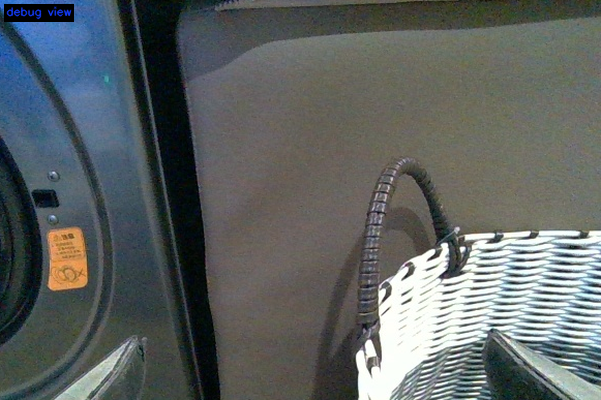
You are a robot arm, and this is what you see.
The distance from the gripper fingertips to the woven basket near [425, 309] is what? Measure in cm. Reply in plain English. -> Distance from the fingertips to the woven basket near [425, 309]: 26.6 cm.
